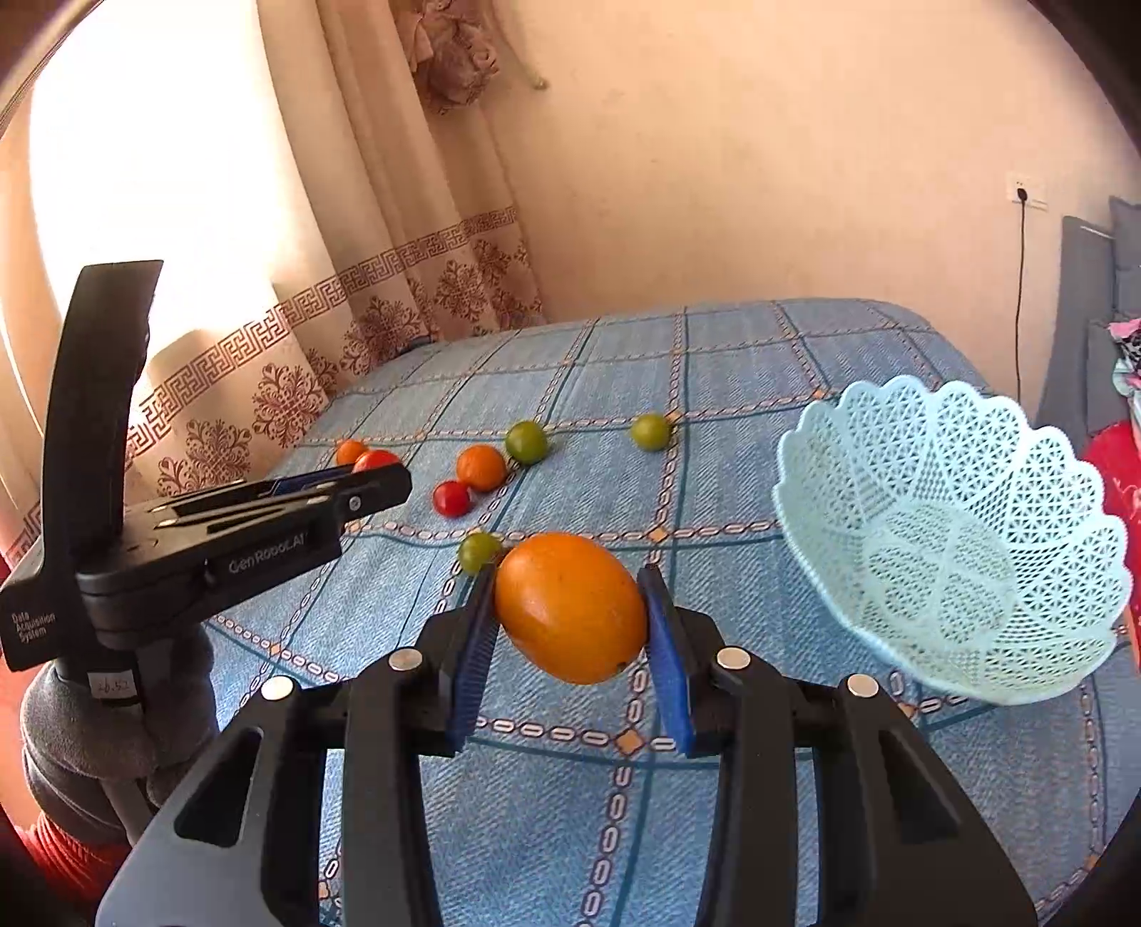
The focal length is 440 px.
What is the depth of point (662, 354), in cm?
46.8
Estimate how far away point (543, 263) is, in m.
1.194
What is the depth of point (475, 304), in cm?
90.5
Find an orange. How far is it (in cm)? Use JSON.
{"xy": [570, 607], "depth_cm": 10.0}
